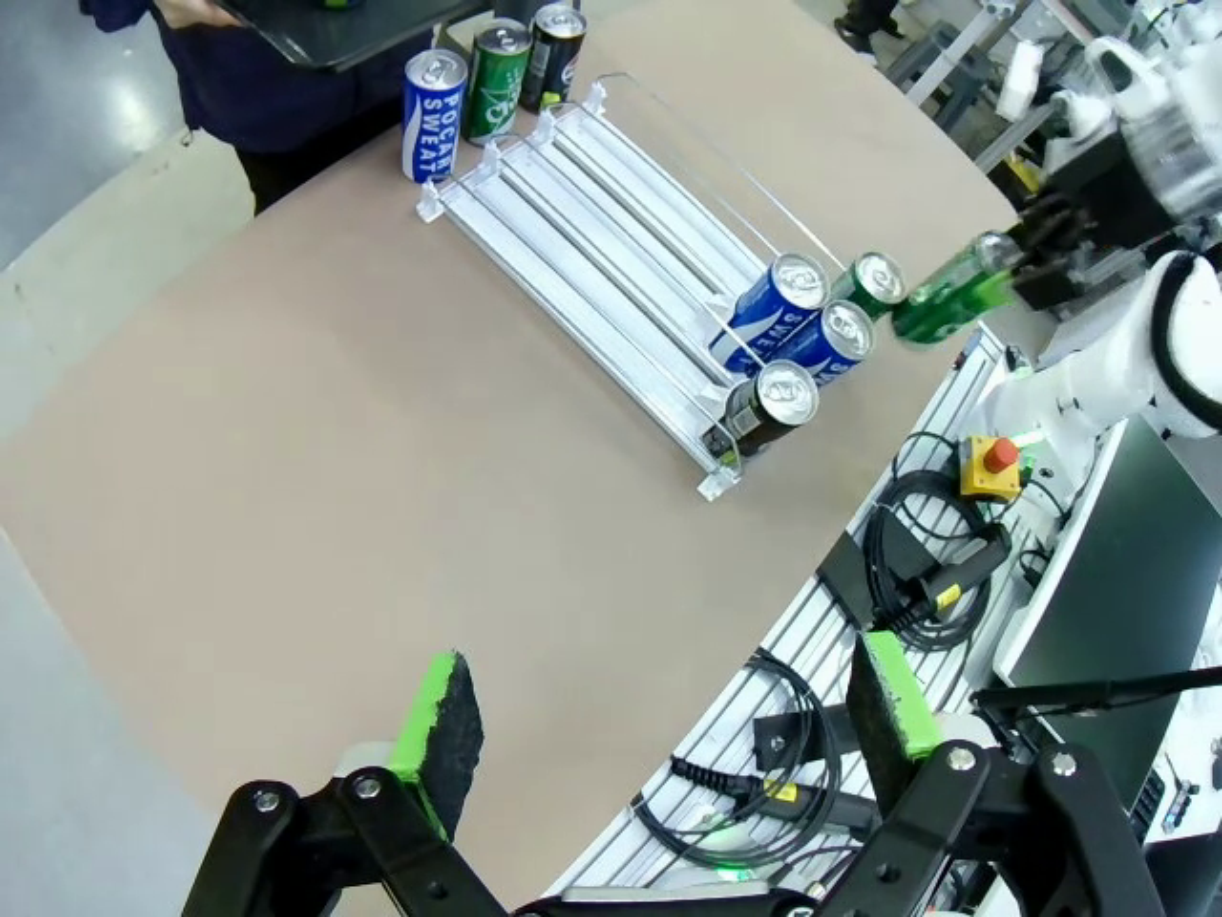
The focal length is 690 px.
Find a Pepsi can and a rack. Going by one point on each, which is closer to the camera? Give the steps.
Pepsi can: at (791, 291), depth ≈ 50.9 cm
Rack: at (631, 258), depth ≈ 63.8 cm
Depths: 50.9 < 63.8
Closer to the camera: Pepsi can
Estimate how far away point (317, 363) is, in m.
0.537
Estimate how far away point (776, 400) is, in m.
0.498
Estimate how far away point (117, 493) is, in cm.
46.3
